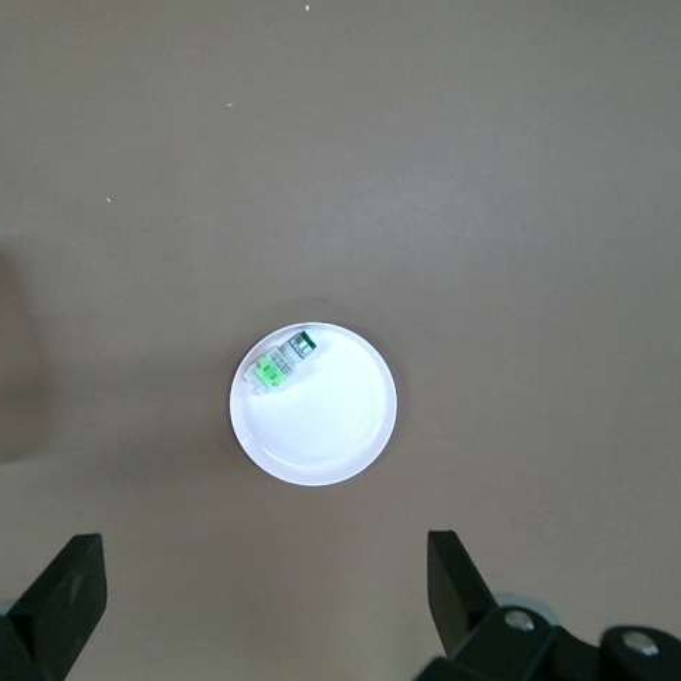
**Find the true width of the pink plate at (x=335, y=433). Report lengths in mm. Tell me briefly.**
Width-wise, the pink plate at (x=335, y=433) comes in at 184 mm.

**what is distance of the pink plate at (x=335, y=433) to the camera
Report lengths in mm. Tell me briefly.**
The z-distance from the camera to the pink plate at (x=335, y=433) is 625 mm.

